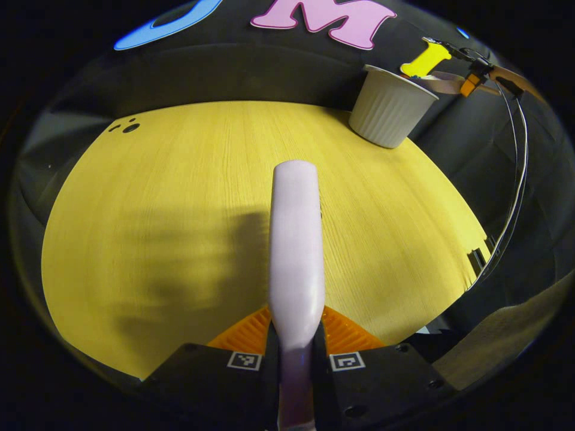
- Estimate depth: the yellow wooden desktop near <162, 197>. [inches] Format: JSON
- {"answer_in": 9.7}
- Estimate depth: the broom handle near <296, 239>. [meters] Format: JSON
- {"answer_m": 0.126}
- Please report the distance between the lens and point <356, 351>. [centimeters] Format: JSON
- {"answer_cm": 7.5}
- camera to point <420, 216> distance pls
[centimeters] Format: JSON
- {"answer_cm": 33.3}
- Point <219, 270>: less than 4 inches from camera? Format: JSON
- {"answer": false}
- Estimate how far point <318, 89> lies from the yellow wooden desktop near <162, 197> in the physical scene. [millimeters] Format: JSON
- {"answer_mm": 549}
